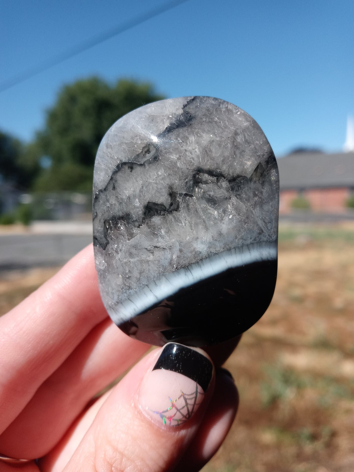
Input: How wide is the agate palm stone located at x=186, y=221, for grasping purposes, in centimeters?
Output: 4.1
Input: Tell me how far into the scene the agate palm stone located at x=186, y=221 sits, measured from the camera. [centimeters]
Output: 10.0
